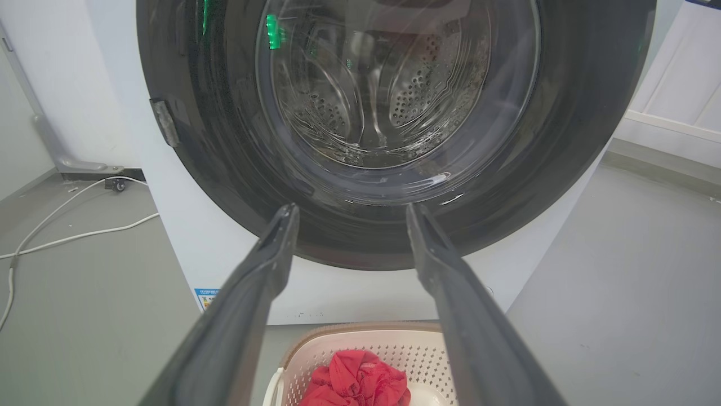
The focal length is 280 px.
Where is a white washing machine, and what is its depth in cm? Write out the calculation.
Location: (334, 65)
Opposite edges: (142, 162), (597, 162)
Size in the image = 597 − 142 = 455 px
Physical size ≈ 54.6 cm
Depth = focal length × physical size / size in the image = 280 × 54.6 / 455 = 33.6 cm
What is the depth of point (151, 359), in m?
0.507
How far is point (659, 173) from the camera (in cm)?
126.8
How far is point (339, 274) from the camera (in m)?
0.466
